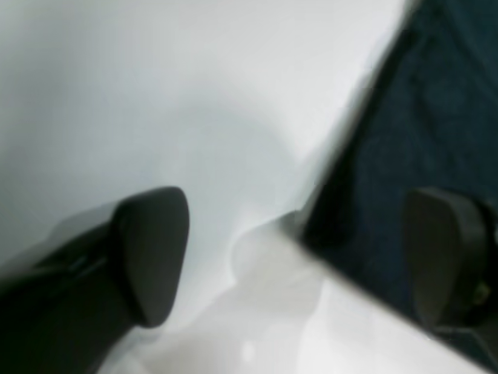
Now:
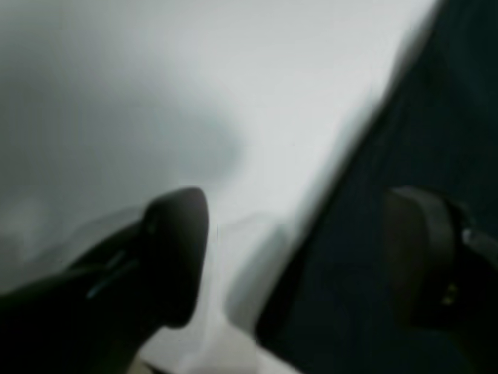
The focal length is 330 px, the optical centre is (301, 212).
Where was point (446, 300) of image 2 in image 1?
on the gripper
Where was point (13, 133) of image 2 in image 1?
out of view
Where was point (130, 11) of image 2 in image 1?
out of view
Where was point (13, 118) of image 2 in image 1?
out of view
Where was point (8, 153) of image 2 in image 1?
out of view
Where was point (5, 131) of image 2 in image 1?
out of view
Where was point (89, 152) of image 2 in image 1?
out of view
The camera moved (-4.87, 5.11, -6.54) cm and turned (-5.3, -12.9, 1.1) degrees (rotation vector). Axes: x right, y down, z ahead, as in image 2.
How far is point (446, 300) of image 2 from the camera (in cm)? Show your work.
Match in image 1: it moves with the camera, so can't triangulate
Depth ≈ 7.8 cm
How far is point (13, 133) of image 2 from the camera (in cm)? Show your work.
Match in image 1: out of view, so can't triangulate
Depth ≈ 15.3 cm
